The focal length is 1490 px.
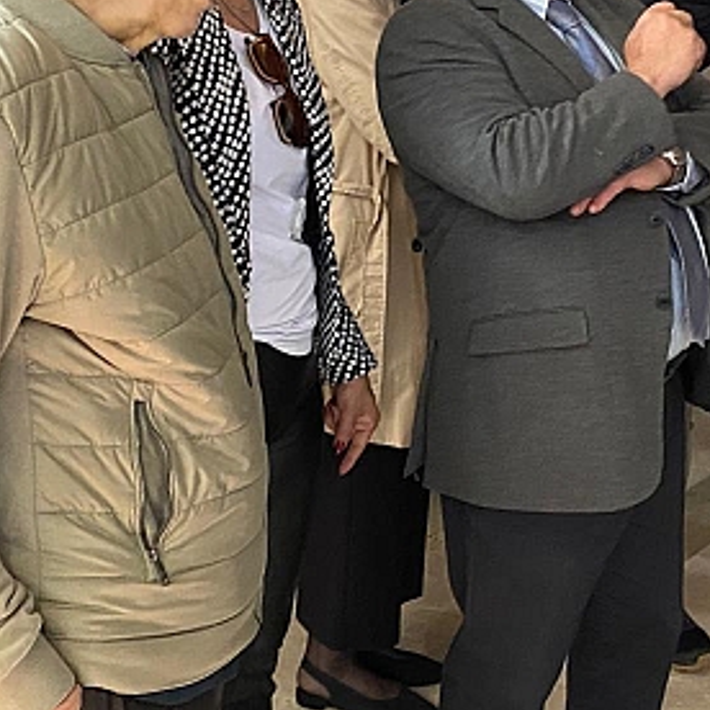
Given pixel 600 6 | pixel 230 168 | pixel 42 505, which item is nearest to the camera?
pixel 42 505

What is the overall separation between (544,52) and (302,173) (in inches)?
13.7

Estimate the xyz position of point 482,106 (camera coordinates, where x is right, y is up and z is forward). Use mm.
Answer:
(156, 305, 1806)

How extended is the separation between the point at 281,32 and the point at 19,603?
2.95 ft

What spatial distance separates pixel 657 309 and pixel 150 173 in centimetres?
81

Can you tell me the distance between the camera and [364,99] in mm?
2431

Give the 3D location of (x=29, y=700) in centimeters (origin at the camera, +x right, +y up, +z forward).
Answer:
(-27, -29, 130)

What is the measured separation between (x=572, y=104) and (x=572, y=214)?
0.51 feet

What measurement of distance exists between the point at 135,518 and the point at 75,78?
385mm

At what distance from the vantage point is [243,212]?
176 cm

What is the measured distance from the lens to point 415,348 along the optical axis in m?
2.67

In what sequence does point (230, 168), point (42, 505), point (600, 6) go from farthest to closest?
point (600, 6) > point (230, 168) > point (42, 505)

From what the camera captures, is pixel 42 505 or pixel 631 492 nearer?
pixel 42 505

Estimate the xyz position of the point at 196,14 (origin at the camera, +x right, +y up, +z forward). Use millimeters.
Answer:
(-144, 310, 1338)

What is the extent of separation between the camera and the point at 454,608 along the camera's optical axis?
3.19m

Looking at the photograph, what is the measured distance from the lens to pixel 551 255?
1862 mm

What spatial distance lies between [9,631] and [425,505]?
1.69m

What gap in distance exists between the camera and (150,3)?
1.31 m

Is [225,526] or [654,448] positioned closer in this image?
[225,526]

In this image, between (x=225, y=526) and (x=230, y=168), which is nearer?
(x=225, y=526)

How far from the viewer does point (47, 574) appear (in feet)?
4.32

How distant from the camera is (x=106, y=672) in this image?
4.45ft

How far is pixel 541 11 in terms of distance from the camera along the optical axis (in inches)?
76.0
